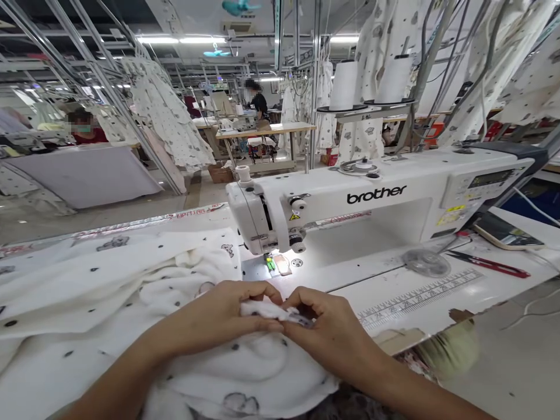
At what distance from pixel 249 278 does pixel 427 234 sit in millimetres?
370

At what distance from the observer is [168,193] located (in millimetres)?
2341

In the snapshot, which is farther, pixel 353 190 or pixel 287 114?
pixel 287 114

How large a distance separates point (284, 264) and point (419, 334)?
0.222 meters

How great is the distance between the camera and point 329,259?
1.154ft

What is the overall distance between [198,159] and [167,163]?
0.358 meters

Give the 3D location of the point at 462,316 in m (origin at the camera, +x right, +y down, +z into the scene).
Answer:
(0.252, 0.195, 0.246)

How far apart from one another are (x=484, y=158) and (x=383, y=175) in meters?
0.189

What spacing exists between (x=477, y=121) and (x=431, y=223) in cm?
174.6

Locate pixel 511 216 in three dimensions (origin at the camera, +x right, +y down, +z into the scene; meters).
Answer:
(0.563, 0.023, 0.429)

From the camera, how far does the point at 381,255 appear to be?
0.350 metres

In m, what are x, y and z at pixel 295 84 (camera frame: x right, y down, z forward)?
(0.194, -2.018, 2.193)

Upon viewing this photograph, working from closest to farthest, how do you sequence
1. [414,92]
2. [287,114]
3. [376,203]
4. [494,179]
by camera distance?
[376,203] → [494,179] → [414,92] → [287,114]

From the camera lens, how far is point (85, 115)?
2035mm

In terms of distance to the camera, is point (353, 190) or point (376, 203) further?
point (376, 203)

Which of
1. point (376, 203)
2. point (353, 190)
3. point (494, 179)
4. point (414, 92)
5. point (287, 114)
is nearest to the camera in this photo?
point (353, 190)

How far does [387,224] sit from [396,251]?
0.096 metres

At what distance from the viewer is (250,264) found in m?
0.360

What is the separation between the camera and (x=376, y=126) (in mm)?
962

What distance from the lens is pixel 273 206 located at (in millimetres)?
167

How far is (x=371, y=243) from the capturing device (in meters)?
0.378

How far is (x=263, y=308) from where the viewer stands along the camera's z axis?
21.1 centimetres
